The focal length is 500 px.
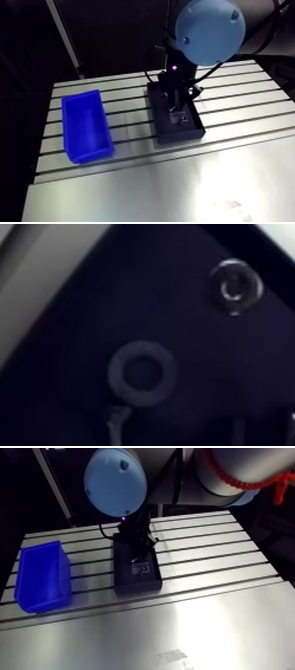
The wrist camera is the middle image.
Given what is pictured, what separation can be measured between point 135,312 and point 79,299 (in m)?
0.019

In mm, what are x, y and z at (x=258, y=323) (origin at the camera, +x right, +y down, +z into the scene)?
(37, -4, 165)

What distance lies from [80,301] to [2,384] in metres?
0.040

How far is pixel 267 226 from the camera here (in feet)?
0.515

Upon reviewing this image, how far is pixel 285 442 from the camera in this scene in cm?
17.4

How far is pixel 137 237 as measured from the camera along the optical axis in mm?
156

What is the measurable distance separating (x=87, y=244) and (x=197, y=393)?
6.3 centimetres

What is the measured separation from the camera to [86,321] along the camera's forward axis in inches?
6.42

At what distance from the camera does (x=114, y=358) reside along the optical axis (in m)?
0.164

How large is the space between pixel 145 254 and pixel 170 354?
0.034 meters

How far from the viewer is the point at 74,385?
17.0 cm

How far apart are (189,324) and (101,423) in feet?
0.154

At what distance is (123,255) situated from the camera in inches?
6.19

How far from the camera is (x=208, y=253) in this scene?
0.158m

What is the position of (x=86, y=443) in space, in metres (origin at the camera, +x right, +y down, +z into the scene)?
(-0.023, 0.039, 0.177)

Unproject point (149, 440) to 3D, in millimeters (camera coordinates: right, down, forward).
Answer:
(1, 38, 177)

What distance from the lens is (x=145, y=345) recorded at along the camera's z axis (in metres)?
0.164

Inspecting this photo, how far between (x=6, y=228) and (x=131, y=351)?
5.9cm
